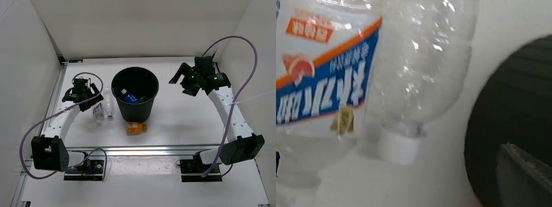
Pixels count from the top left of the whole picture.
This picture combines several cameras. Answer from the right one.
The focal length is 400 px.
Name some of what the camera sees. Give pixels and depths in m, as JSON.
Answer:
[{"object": "white cap", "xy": [400, 145], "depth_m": 0.265}]

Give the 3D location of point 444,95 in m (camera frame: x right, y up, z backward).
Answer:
(0.023, 0.006, -0.318)

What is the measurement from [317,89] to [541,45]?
7.35 inches

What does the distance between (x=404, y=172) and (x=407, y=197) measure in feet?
0.076

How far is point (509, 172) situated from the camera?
0.434ft

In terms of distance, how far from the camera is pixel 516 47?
0.333 m

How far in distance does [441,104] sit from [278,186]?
13.9 centimetres

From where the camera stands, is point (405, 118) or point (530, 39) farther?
point (530, 39)

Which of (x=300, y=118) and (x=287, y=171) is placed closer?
(x=300, y=118)

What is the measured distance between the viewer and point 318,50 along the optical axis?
0.208 m

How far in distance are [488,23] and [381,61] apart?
93 mm

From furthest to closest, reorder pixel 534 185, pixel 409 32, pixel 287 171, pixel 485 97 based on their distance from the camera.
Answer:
pixel 485 97 > pixel 409 32 > pixel 287 171 > pixel 534 185

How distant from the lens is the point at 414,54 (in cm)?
29.9

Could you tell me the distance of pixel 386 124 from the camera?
272mm

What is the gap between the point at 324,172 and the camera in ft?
0.970

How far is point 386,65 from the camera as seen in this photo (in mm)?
293

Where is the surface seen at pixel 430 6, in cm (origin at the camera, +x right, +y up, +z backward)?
(1.2, 7.1, -29.5)

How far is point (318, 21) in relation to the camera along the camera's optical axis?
8.02 inches
